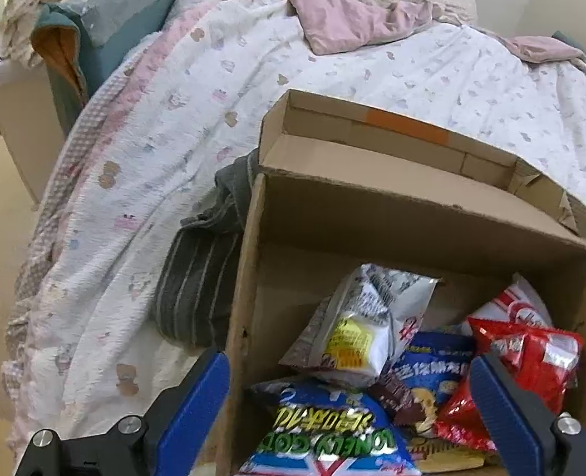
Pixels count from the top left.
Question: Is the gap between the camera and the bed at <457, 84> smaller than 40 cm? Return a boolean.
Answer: False

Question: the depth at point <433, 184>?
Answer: Depth: 25.4 cm.

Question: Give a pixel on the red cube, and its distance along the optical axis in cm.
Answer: The camera can't see the red cube from here.

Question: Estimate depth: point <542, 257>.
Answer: Its depth is about 23.6 cm.

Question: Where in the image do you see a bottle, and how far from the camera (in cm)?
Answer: This image doesn't seem to have a bottle in it.

